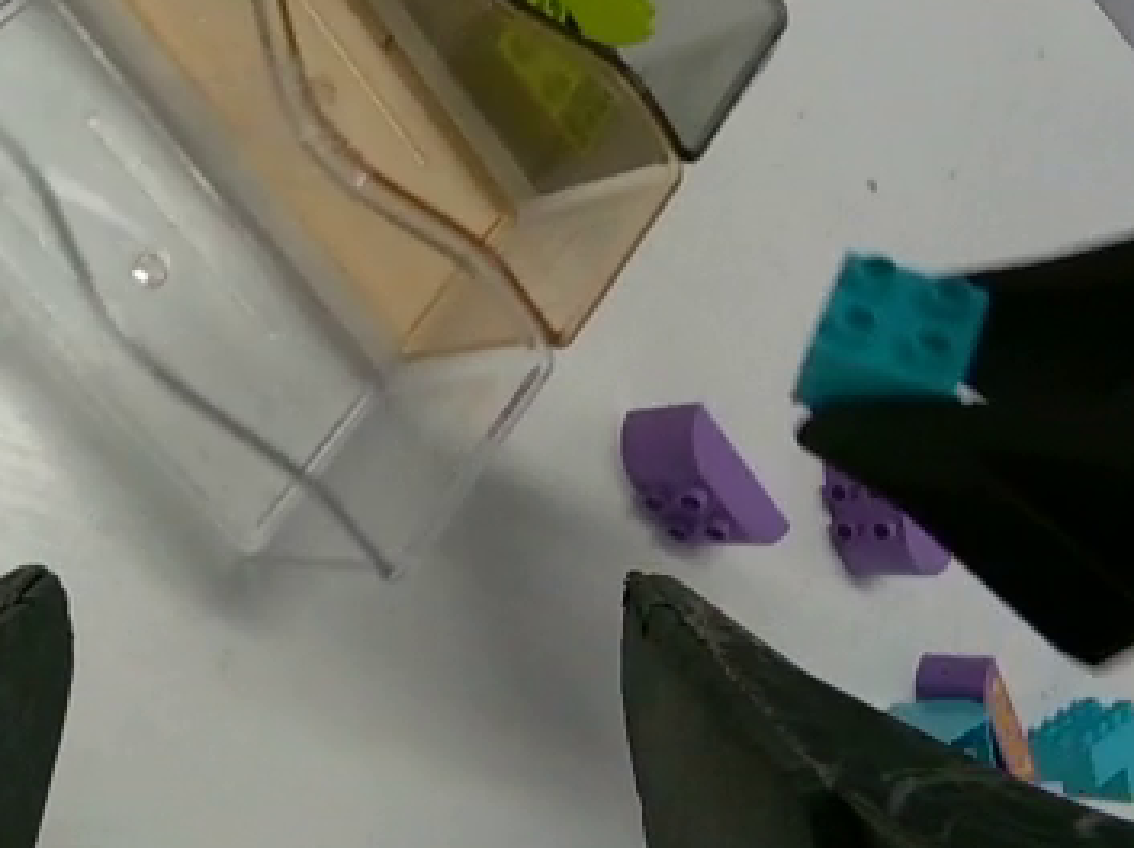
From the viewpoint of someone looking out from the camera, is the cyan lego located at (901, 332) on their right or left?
right
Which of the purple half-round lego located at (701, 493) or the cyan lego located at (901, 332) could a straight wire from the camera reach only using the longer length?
the purple half-round lego
